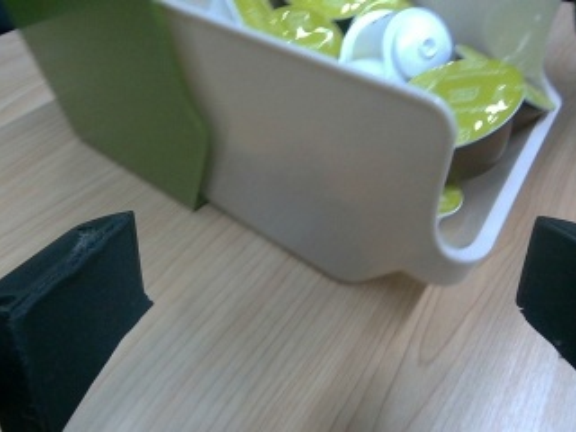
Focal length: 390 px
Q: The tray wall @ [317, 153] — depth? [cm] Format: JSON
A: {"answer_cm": 13.8}
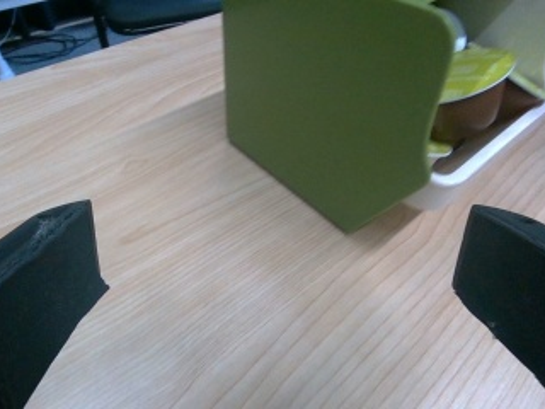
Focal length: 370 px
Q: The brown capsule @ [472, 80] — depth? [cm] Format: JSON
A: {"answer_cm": 18.1}
